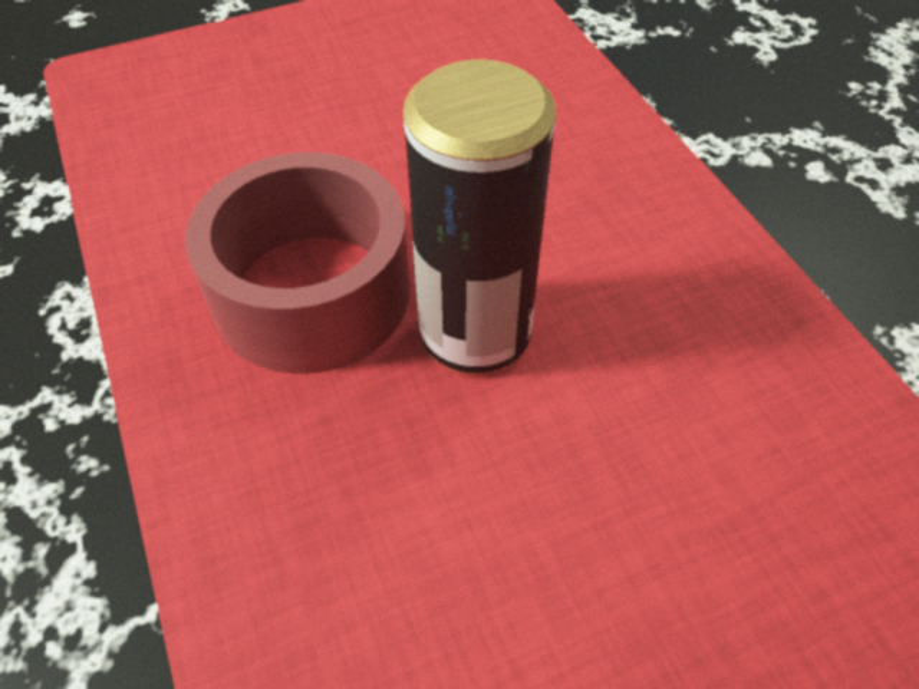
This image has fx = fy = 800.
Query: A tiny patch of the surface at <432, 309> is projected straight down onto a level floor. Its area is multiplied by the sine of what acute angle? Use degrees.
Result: 0
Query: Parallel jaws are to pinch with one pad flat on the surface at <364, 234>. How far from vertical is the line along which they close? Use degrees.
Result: 90
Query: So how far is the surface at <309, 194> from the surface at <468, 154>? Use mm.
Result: 155
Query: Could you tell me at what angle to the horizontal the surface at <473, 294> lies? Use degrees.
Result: 90
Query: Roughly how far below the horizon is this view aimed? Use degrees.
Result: 54
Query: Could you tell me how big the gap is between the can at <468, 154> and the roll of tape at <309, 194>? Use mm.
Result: 10
